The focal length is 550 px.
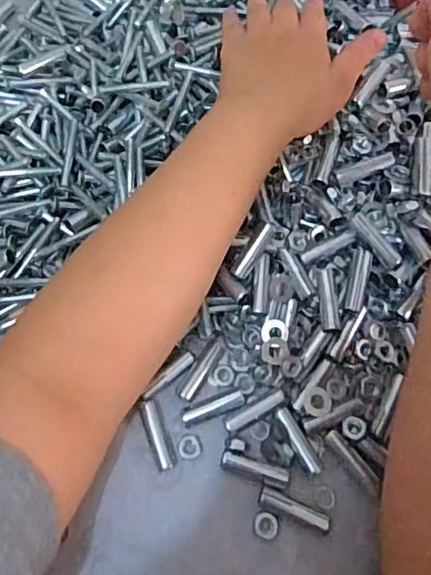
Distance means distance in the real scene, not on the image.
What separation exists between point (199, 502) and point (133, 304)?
121mm

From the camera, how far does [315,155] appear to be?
368mm

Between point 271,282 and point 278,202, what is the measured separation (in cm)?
5.5

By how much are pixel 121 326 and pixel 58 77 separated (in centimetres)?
22.6

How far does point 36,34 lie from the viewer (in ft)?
1.39

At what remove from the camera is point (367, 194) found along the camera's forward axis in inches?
14.42

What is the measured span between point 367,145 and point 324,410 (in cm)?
17.3

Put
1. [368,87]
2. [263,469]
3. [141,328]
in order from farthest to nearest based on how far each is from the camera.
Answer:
[368,87], [263,469], [141,328]

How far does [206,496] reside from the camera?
0.33 metres

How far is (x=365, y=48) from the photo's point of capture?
0.35 meters

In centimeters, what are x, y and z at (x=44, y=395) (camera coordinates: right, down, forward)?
(-8.5, 5.3, 27.6)

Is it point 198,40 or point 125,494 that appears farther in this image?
point 198,40

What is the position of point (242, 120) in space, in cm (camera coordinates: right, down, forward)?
(1.6, -9.7, 30.8)

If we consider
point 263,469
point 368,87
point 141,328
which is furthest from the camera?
point 368,87

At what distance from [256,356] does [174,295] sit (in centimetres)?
7.7

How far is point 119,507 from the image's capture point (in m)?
0.33

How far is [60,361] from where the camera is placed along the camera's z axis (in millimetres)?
282

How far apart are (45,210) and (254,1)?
222 millimetres

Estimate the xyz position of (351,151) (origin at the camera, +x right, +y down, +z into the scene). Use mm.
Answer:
(92, -93, 367)

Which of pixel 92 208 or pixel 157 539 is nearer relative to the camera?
pixel 157 539

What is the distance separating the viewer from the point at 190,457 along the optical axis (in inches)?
13.30

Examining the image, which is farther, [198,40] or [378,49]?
[198,40]

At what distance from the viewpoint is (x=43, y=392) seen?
27.7cm
